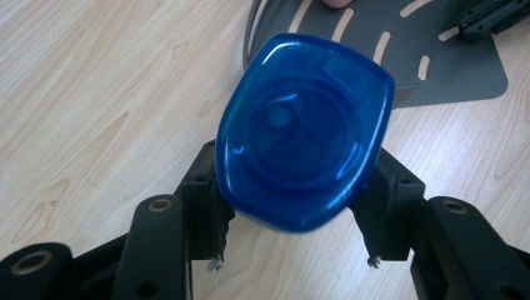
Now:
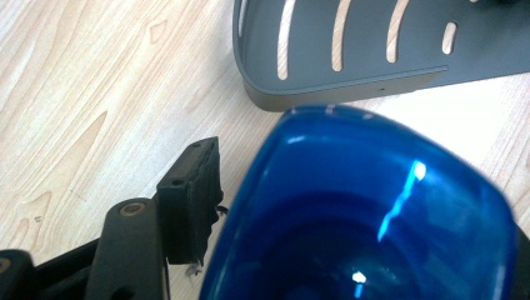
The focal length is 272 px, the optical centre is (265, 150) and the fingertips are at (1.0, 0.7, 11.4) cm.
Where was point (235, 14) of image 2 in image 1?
[246, 37]
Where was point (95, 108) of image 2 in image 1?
[118, 109]
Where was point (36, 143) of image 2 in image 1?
[63, 135]
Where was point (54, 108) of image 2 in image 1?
[83, 107]
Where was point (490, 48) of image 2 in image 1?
[458, 77]
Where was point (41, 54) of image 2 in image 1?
[78, 63]
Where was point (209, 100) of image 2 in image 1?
[218, 108]
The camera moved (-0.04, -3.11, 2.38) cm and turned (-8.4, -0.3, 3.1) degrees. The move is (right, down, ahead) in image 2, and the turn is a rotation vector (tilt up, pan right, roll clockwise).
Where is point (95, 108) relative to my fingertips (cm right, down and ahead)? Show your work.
Same point in image 1: (118, 109)
Lens distortion: small
With the camera's turn undone = (118, 109) rotated by (8.4, 0.3, -3.1) degrees = (112, 76)
Shift in y = 76 − 108 = -32 px
Pixels from centre = 76 − 150 = -74 px
Depth = (focal length × move down − pixels from centre × move ahead) / shift = (272 × (-3.11) − (-74) × 2.38) / (-32) = (-845.92 − (-176.12)) / (-32) = -669.8 / (-32) = 20.9 cm
Right of the camera = (x − centre x) × depth / focal length = (95 − 265) × 20.9 / 272 = -13.1 cm
Down from the camera = (y − centre y) × depth / focal length = (108 − 150) × 20.9 / 272 = -3.2 cm
Offset = (right, down, depth) − fingertips = (-13.1, -3.2, 20.9) − (1.0, 0.7, 11.4) = (-14.1, -3.9, 9.5) cm
Between the fingers? no
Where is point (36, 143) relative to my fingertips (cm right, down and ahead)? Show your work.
Same point in image 1: (63, 135)
Lens distortion: small
With the camera's turn undone = (63, 135) rotated by (8.4, 0.3, -3.1) degrees = (60, 106)
Shift in y = 106 − 143 = -37 px
Pixels from centre = 106 − 150 = -44 px
Depth = (focal length × move down − pixels from centre × move ahead) / shift = (272 × (-3.11) − (-44) × 2.38) / (-37) = (-845.92 − (-104.72)) / (-37) = -741.2 / (-37) = 20.0 cm
Right of the camera ≈ -17.0 cm
Down from the camera ≈ -0.5 cm
Offset = (right, down, depth) − fingertips = (-17.0, -0.5, 20.0) − (1.0, 0.7, 11.4) = (-18.0, -1.2, 8.6) cm
Between the fingers? no
